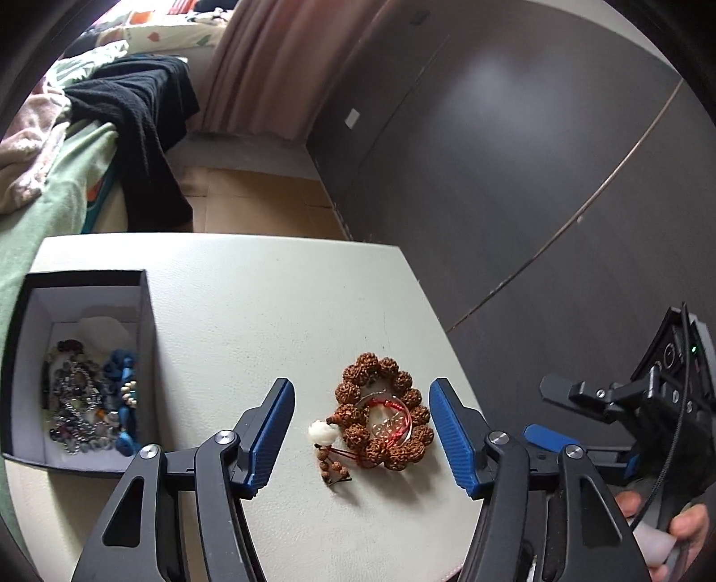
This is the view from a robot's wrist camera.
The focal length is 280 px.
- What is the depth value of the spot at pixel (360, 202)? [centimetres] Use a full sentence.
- The spot at pixel (360, 202) is at a depth of 102.3 cm.
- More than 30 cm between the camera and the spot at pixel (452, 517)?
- Nope
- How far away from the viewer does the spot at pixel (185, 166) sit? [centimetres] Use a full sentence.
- The camera sees the spot at pixel (185, 166) at a depth of 90.3 cm.
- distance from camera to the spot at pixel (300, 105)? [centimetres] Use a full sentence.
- The camera sees the spot at pixel (300, 105) at a depth of 115.9 cm.
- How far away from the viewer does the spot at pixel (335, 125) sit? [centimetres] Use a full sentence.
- The distance between the lens and the spot at pixel (335, 125) is 116.2 cm.
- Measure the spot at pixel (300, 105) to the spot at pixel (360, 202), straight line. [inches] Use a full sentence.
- The vector from the spot at pixel (300, 105) to the spot at pixel (360, 202) has a length of 30.1 in.
